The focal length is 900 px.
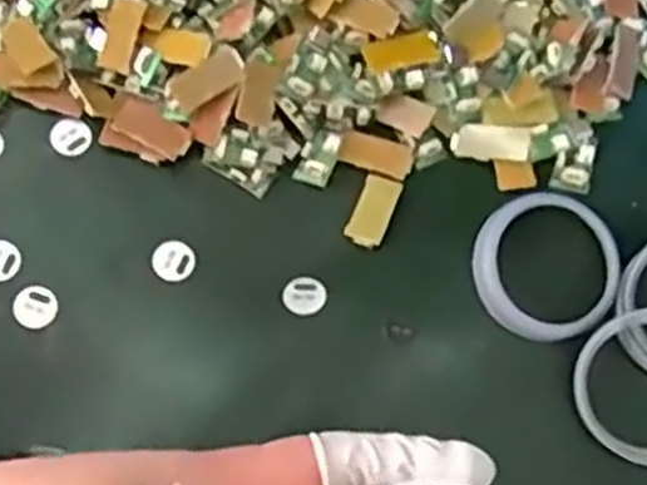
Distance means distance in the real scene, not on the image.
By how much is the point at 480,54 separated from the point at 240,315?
6.09 inches

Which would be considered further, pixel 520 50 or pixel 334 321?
pixel 520 50

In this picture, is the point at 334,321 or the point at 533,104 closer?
the point at 334,321

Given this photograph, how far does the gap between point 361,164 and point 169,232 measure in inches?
3.42

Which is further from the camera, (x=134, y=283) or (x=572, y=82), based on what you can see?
(x=572, y=82)

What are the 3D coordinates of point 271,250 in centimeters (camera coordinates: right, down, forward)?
(-2.1, 0.3, 36.8)

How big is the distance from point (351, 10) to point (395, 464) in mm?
215

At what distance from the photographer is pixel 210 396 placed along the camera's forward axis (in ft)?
1.133

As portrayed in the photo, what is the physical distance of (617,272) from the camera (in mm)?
375

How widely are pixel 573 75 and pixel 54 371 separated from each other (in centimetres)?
25.2

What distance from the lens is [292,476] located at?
25.8 cm

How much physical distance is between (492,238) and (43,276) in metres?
0.180

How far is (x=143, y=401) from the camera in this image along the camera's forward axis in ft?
1.117

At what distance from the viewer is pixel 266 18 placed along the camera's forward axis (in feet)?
1.292

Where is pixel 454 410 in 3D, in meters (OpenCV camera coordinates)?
(0.052, 0.068, 0.364)

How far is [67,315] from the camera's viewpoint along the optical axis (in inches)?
13.75

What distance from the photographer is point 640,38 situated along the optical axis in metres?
0.428

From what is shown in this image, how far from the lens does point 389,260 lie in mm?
369

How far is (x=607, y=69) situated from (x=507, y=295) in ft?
0.388

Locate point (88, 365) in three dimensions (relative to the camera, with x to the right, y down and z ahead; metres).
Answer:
(-0.091, 0.047, 0.341)

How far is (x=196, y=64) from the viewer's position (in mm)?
376
